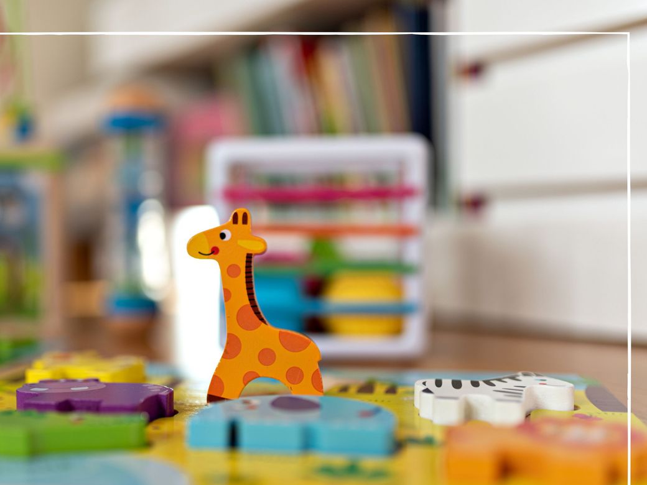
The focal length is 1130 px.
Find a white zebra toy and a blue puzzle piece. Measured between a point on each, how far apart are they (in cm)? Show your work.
White zebra toy: pixel (491, 399), depth: about 44.0 cm
Blue puzzle piece: pixel (295, 426), depth: about 41.2 cm
Offset in the image plane: about 7.8 cm
Depth offset = 44.0 - 41.2 = 2.8 cm
Straight-line distance = sqrt(offset in the image plane^2 + depth offset^2) = sqrt(7.8^2 + 2.8^2) = 8.3 cm
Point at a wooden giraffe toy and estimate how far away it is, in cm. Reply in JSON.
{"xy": [249, 321], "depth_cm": 46.3}
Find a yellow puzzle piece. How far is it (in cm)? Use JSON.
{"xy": [86, 368], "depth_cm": 53.1}
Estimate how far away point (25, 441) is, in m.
0.408
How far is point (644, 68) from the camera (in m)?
0.660
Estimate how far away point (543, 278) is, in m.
0.779
